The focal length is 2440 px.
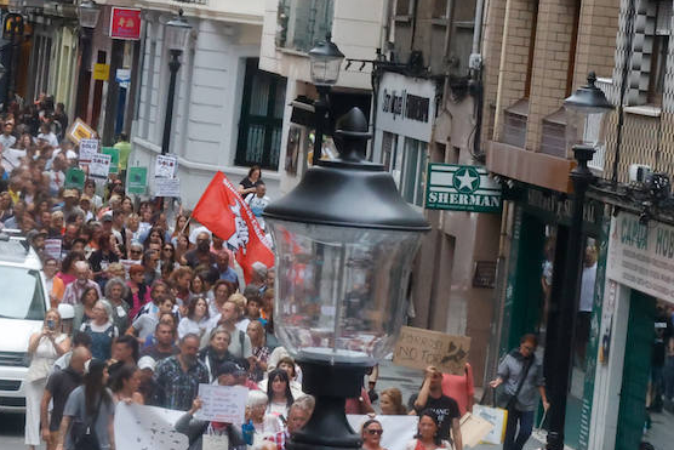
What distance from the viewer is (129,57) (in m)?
66.9

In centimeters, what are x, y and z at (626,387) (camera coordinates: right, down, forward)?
(346, 195, 2937)

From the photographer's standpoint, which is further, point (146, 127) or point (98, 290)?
point (146, 127)

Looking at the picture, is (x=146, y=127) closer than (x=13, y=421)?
No

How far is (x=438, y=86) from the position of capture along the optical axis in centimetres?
3799

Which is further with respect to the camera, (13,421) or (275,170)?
(275,170)

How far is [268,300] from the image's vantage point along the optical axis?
3003 centimetres

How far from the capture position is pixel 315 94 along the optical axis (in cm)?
4584

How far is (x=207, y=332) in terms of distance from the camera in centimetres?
2546

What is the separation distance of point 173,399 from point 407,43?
20143 mm

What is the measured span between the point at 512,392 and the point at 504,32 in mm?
8636

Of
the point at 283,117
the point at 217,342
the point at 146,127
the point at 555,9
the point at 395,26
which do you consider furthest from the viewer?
the point at 146,127

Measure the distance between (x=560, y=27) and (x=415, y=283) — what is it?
865cm

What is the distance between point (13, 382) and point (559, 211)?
8.30 m

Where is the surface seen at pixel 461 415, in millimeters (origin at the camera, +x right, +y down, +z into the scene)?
(1121, 1719, 22057)

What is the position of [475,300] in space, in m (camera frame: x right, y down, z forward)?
(2.02, 1.10, 35.63)

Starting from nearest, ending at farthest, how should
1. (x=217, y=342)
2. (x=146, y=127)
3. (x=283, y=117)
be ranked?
(x=217, y=342), (x=283, y=117), (x=146, y=127)

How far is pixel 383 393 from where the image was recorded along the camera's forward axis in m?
20.8

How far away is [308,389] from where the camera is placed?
25.2 ft

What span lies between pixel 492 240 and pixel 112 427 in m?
15.2

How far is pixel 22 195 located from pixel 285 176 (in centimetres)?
733

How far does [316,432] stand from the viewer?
766cm

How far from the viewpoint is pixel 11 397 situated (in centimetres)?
2704
